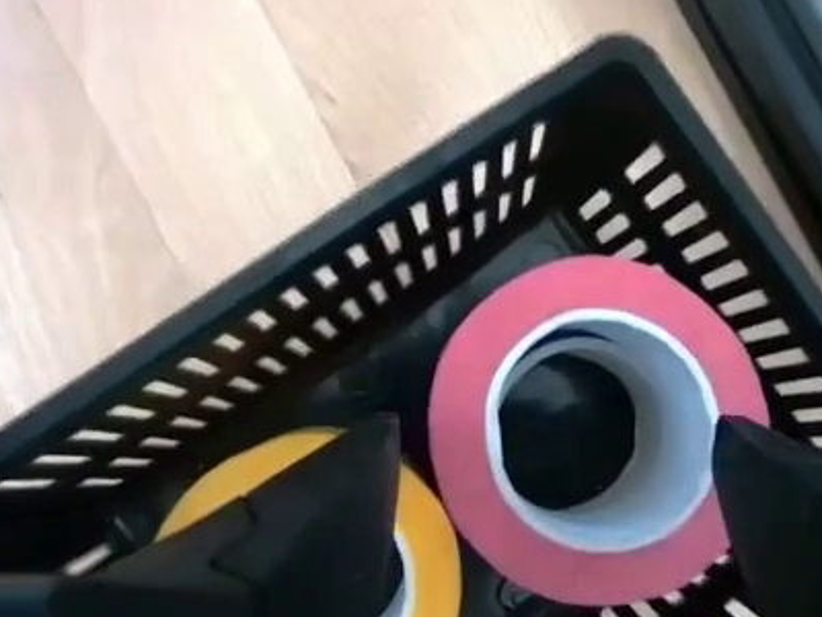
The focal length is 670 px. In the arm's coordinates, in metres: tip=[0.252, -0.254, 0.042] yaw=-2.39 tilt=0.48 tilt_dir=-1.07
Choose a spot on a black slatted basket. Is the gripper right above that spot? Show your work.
Black slatted basket: pixel (276, 408)
Going straight down, the gripper lands at: (517, 431)
Gap right in the picture ≈ -0.057 m
Gap up in the picture ≈ 0.005 m
Picture right, in the arm's axes = (cos(yaw), sin(yaw)) = (cos(-2.39), sin(-2.39)) = (-0.731, -0.683)
Picture up, in the arm's axes = (-sin(yaw), cos(yaw)) = (0.683, -0.731)
Move = gap right * picture right + gap up * picture up = -0.057 * (-0.731, -0.683) + 0.005 * (0.683, -0.731) = (0.045, 0.035) m
New position = tip + move = (0.252, -0.254) + (0.045, 0.035) = (0.297, -0.219) m
Length of the move = sqrt(0.045^2 + 0.035^2) = 0.057 m
Lined up (within 0.02 m)? 0.057 >= 0.02, so no
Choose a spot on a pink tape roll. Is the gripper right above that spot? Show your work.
Pink tape roll: pixel (461, 467)
Going straight down, the gripper lands at: (517, 431)
Gap right in the picture ≈ -0.018 m
Gap up in the picture ≈ -0.004 m
Picture right, in the arm's axes = (cos(yaw), sin(yaw)) = (cos(-2.39), sin(-2.39)) = (-0.731, -0.683)
Picture up, in the arm's axes = (-sin(yaw), cos(yaw)) = (0.683, -0.731)
Move = gap right * picture right + gap up * picture up = -0.018 * (-0.731, -0.683) + (-0.004) * (0.683, -0.731) = (0.010, 0.015) m
New position = tip + move = (0.252, -0.254) + (0.010, 0.015) = (0.262, -0.239) m
Length of the move = sqrt(0.010^2 + 0.015^2) = 0.018 m
Lined up (within 0.02 m)? 0.018 < 0.02, so yes
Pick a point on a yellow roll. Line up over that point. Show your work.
Yellow roll: pixel (432, 560)
Going straight down, the gripper lands at: (517, 431)
Gap right in the picture ≈ -0.020 m
Gap up in the picture ≈ -0.023 m
Picture right, in the arm's axes = (cos(yaw), sin(yaw)) = (cos(-2.39), sin(-2.39)) = (-0.731, -0.683)
Picture up, in the arm's axes = (-sin(yaw), cos(yaw)) = (0.683, -0.731)
Move = gap right * picture right + gap up * picture up = -0.020 * (-0.731, -0.683) + (-0.023) * (0.683, -0.731) = (-0.001, 0.030) m
New position = tip + move = (0.252, -0.254) + (-0.001, 0.030) = (0.251, -0.224) m
Length of the move = sqrt((-0.001)^2 + 0.030^2) = 0.030 m
Lined up to begin with (within 0.02 m)? 0.030 >= 0.02, so no
